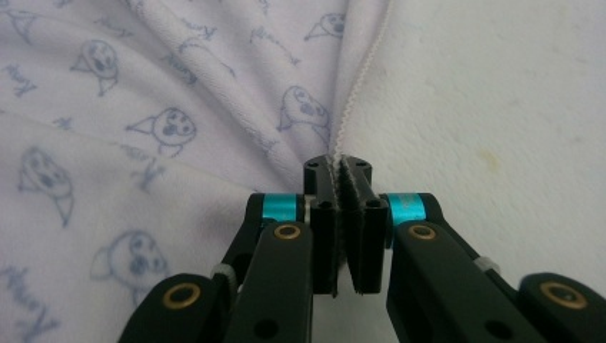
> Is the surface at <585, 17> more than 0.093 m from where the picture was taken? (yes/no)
yes
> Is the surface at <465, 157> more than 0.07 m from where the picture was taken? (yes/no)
yes
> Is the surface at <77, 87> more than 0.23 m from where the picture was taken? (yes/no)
no
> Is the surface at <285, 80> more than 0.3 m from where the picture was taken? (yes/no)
no
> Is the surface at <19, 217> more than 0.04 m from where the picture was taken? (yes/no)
yes
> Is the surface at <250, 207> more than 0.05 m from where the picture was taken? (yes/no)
yes
